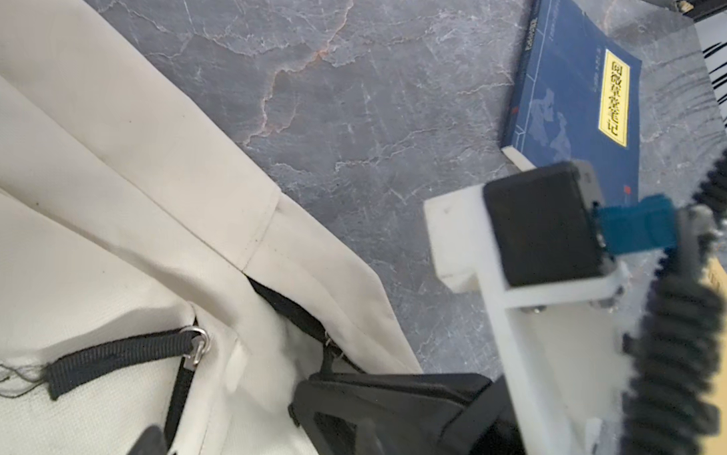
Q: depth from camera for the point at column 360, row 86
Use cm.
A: 28.2 centimetres.
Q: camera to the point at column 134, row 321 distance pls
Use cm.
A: 15.9 centimetres.
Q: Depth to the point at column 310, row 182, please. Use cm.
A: 24.8 centimetres.
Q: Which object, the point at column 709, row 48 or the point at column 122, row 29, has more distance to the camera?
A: The point at column 709, row 48.
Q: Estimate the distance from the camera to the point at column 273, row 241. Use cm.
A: 20.9 centimetres.
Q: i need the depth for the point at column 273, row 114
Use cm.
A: 23.8 centimetres.
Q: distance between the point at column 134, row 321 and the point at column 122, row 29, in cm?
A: 13.0 centimetres.
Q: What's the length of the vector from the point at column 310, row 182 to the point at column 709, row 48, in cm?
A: 69.6 centimetres.
